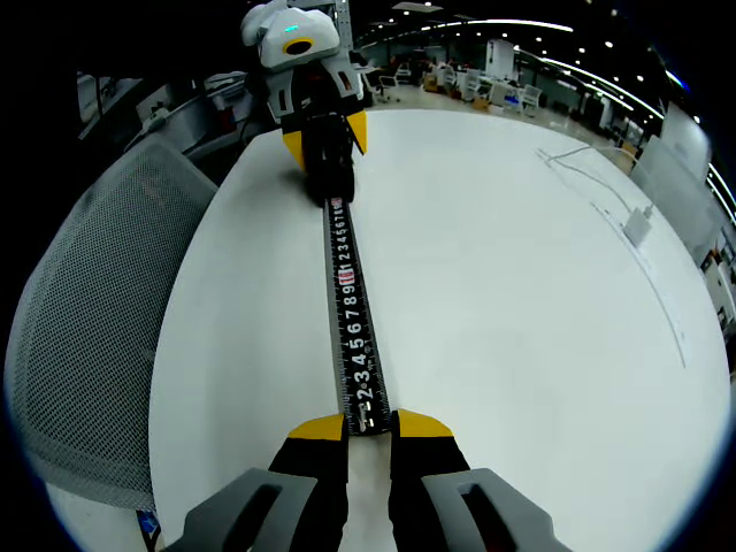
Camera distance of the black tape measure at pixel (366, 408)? 11.5 centimeters
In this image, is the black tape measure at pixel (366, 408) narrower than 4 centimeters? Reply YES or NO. YES
